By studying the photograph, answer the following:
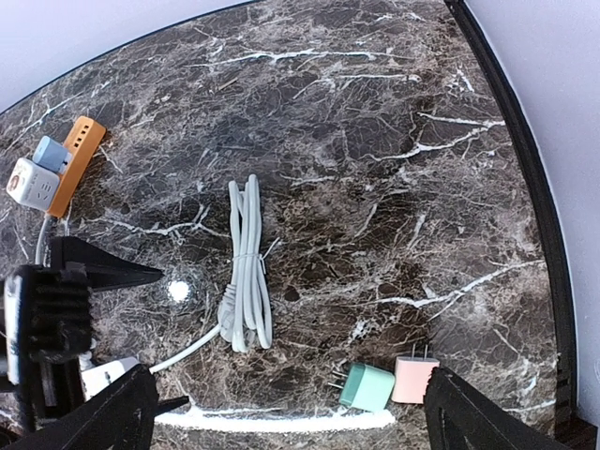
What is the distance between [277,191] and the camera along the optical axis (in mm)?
358

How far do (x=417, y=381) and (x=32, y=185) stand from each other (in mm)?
521

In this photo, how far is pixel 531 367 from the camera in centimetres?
26.1

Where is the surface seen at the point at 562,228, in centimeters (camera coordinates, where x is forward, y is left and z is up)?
(31.7, -35.4, -0.3)

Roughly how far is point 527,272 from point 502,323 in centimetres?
6.4

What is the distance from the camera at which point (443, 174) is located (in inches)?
12.95

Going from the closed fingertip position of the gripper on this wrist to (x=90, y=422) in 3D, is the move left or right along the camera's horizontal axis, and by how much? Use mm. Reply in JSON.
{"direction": "left", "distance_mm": 48}

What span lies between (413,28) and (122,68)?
0.480 metres

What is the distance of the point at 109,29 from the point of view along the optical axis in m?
0.461

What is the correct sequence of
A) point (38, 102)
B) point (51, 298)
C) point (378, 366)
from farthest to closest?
point (38, 102) > point (378, 366) > point (51, 298)

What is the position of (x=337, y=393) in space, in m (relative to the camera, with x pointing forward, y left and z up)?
(0.296, -0.048, -0.171)

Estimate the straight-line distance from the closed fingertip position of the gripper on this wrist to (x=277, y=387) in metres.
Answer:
0.244

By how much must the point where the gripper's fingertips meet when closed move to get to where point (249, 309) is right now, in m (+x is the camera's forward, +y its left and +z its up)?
(0.192, 0.038, -0.025)

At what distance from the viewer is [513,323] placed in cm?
27.8

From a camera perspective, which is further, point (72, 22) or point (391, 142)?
point (72, 22)

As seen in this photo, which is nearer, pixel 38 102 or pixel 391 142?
pixel 391 142

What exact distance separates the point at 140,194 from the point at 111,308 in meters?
0.155

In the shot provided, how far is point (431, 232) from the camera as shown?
0.318 m

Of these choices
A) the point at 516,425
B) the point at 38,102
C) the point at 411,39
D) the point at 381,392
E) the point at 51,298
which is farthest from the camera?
the point at 38,102

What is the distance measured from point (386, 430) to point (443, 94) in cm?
39.7

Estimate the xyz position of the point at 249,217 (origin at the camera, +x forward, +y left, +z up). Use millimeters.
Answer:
(320, 41, 9)

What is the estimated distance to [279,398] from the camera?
30.4 cm

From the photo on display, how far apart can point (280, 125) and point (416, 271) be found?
230 millimetres

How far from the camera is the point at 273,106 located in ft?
1.264

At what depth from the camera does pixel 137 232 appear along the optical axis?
379 millimetres

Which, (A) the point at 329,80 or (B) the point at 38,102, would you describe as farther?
(B) the point at 38,102

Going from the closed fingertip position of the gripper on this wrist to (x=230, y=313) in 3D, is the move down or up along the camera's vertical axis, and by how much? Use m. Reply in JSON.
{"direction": "down", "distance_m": 0.033}
